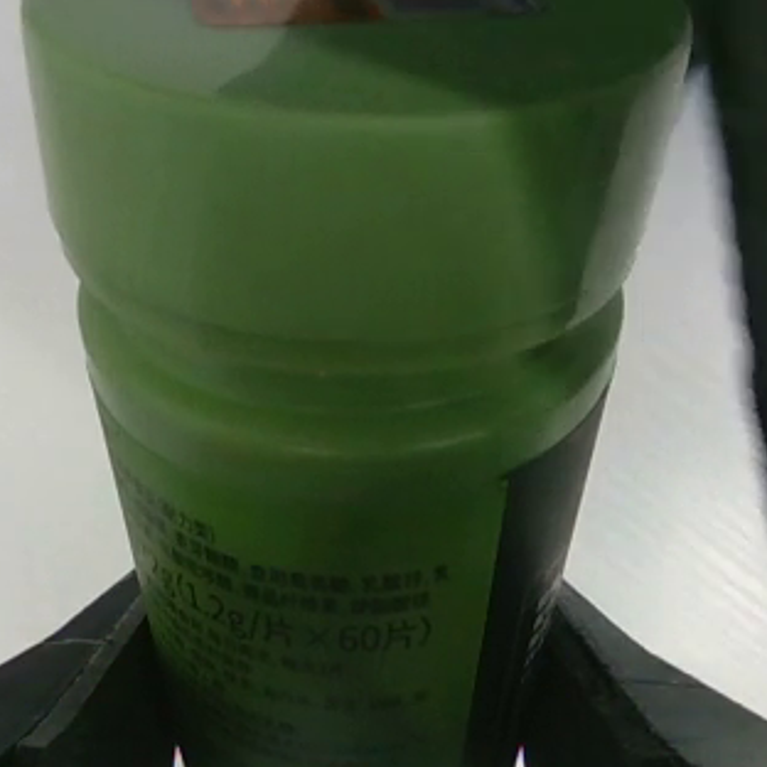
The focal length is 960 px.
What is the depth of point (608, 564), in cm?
25.1
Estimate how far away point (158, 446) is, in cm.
7.6
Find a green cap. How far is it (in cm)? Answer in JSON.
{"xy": [369, 129], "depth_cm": 5.4}
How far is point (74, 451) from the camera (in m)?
0.292
